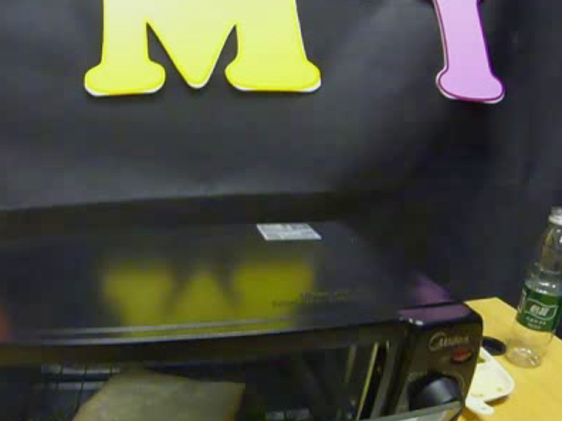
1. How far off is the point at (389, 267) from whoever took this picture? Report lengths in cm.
around 30.4 cm
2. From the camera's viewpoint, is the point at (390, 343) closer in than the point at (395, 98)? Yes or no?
yes
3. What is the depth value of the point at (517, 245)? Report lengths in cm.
around 84.0 cm
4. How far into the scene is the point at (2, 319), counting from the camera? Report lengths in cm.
around 19.7 cm
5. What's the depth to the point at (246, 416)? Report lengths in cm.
around 28.5 cm
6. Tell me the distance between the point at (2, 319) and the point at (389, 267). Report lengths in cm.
around 24.5 cm
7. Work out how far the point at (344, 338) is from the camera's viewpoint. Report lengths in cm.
around 21.2 cm
